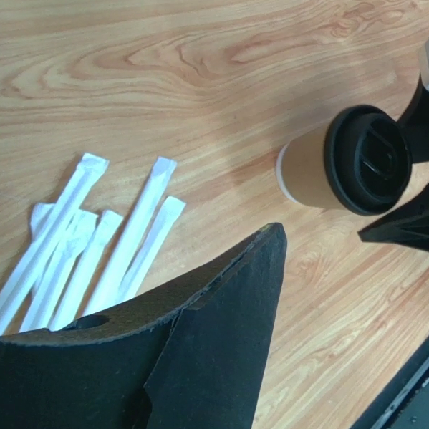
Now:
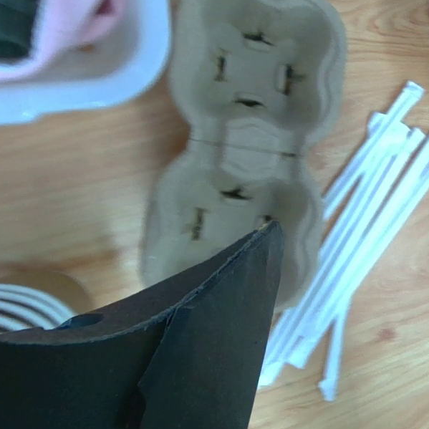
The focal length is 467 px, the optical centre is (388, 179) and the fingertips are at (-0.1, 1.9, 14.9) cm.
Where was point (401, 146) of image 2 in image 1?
[88, 239]
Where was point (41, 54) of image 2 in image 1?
out of view
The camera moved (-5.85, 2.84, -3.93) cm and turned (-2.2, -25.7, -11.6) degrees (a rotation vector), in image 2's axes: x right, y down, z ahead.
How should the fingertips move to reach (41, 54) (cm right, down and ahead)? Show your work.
In image 1: out of view, so can't triangulate
Depth: about 20.3 cm
Right of the camera: about -15.3 cm
Down from the camera: about -5.5 cm
Offset = (right, down, depth) - fingertips = (-15.3, -5.5, 20.3) - (-0.1, 1.9, 14.9) = (-15.2, -7.4, 5.4) cm
If I closed now, would that point be between the fingertips? no
